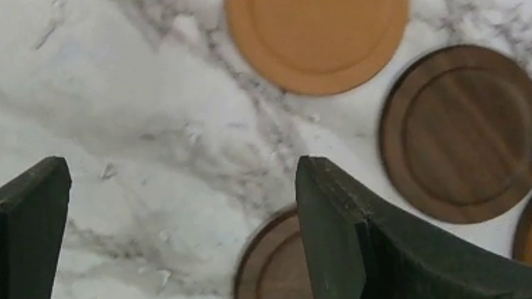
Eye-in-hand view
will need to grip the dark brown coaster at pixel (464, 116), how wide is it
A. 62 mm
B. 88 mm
B
